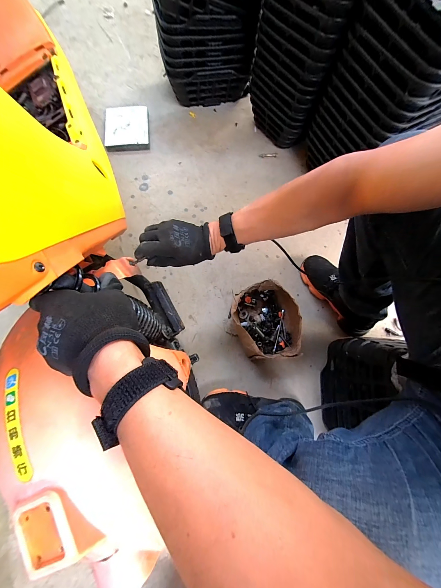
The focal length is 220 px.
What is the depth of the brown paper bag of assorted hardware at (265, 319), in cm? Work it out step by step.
Edges: (265, 280), (265, 358)
Physical size ≈ 21.8 cm
Size in pixels = 358 - 280 = 78 px
Distance from the camera = focal length * physical size / size in pixels = 220 * 21.8 / 78 = 61.5 cm
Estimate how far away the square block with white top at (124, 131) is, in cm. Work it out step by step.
Edges: (104, 128), (149, 128)
Physical size ≈ 17.0 cm
Size in pixels = 149 - 104 = 45 px
Distance from the camera = focal length * physical size / size in pixels = 220 * 17.0 / 45 = 83.1 cm
